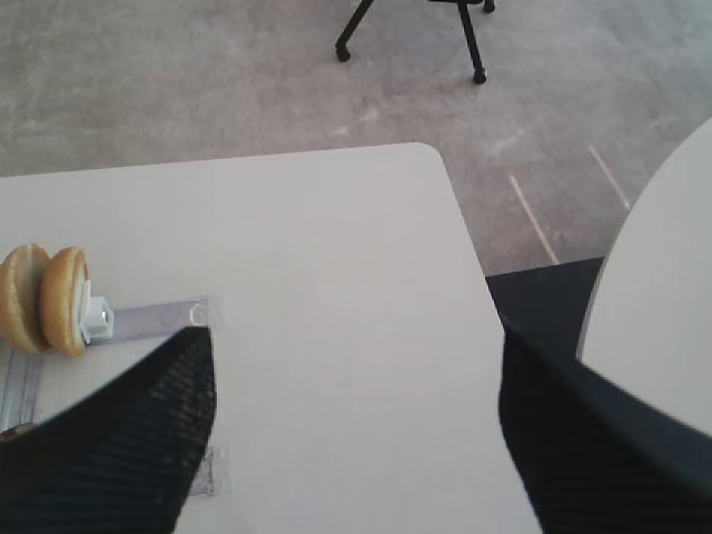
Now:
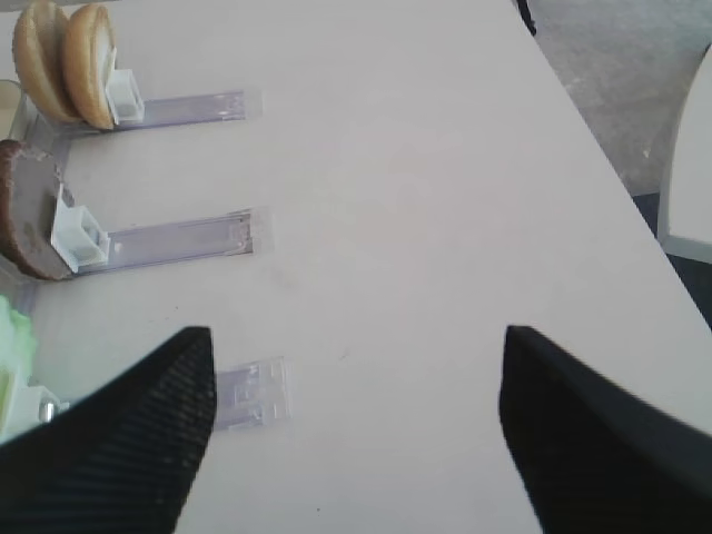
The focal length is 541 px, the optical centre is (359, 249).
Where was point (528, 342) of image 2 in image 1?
on the gripper
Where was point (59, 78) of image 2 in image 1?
[37, 325]
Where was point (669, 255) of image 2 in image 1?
hidden
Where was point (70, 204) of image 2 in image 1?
hidden
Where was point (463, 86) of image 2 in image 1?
[405, 298]
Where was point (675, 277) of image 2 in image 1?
hidden
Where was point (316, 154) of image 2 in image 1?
[272, 377]
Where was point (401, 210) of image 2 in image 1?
[344, 447]
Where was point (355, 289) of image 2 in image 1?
out of view
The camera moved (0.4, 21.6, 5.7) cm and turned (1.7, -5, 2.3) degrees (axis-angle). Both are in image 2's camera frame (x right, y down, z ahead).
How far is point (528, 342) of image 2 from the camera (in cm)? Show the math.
Match in image 1: it moves with the camera, so can't triangulate
Estimated depth ≈ 10.7 cm
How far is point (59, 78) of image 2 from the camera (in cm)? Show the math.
Match in image 1: (37, 325)
Lens distortion: small
Corrected for the turn = (37, 325) rotated by (-1.7, 5, -2.3) degrees = (100, 349)
Shift in y = 349 − 78 = 271 px
Pixels from centre = 349 − 249 = 100 px
Depth = (focal length × move down − pixels from centre × move ahead) ÷ shift = (541 × 21.6 − 100 × 5.7) ÷ 271 = (11685.6 − 570) ÷ 271 = 11115.6 ÷ 271 = 41.0 cm
